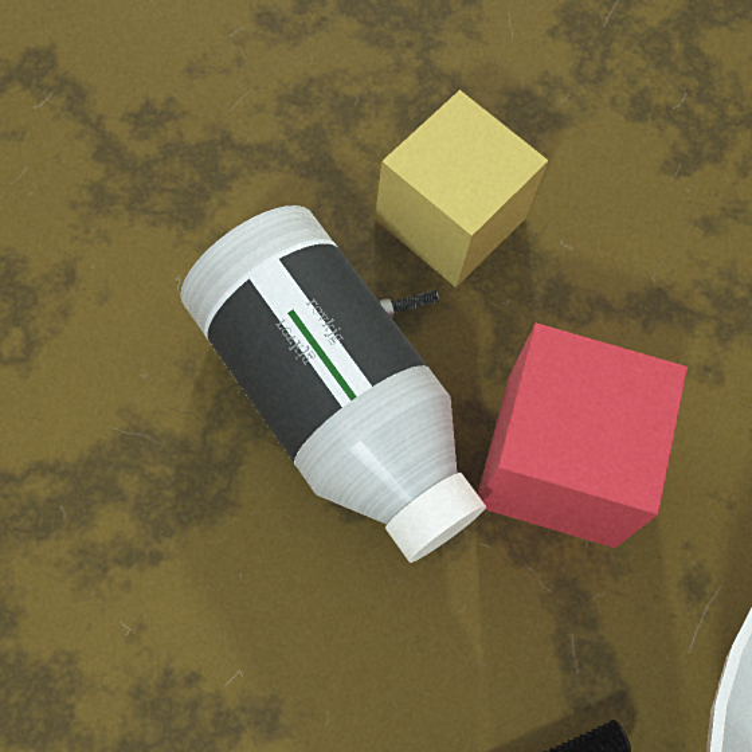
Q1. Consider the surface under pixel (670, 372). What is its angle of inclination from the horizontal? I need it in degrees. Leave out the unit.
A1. 0

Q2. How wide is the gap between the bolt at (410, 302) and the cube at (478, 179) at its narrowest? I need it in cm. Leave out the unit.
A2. 0.8

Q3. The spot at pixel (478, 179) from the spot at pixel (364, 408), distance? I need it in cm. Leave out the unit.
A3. 9.8

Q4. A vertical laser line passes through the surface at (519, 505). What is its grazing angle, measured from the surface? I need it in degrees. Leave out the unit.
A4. 0

